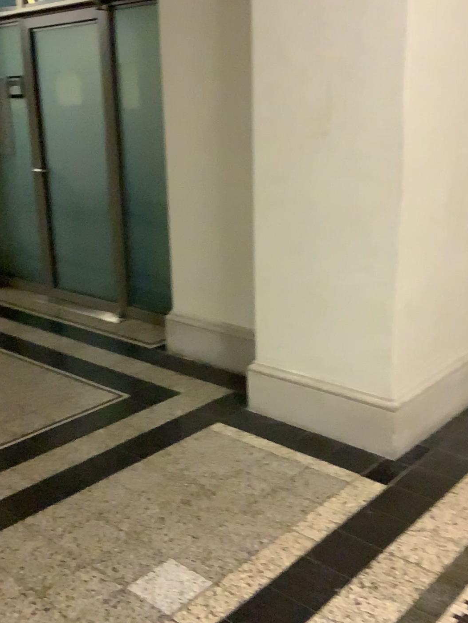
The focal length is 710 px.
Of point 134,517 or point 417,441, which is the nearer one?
point 134,517

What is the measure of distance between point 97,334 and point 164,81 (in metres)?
1.70

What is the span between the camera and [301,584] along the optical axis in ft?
7.53

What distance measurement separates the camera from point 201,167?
3.99 meters

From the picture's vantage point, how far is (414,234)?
2.88m

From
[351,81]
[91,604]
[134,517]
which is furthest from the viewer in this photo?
[351,81]

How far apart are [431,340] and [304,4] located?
5.04 ft

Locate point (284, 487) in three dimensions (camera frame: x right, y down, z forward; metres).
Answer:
(0.20, 0.70, 2.86)

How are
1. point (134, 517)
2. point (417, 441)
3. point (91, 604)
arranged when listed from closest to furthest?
point (91, 604) < point (134, 517) < point (417, 441)

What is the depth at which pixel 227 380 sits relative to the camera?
398 cm

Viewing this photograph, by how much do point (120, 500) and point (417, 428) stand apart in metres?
1.32

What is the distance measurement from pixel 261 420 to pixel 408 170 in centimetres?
140

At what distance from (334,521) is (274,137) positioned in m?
1.65

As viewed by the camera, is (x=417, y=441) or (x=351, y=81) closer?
(x=351, y=81)

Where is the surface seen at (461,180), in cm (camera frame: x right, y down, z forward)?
(100, -57, 312)

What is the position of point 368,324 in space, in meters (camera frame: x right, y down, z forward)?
(0.58, 0.06, 3.07)

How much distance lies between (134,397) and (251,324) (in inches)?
30.3

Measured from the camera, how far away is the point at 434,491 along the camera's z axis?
2.81m

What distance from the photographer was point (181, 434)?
11.0ft

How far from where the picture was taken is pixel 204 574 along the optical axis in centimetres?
235

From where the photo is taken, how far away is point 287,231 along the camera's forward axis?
3.25m

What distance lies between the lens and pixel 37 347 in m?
4.57
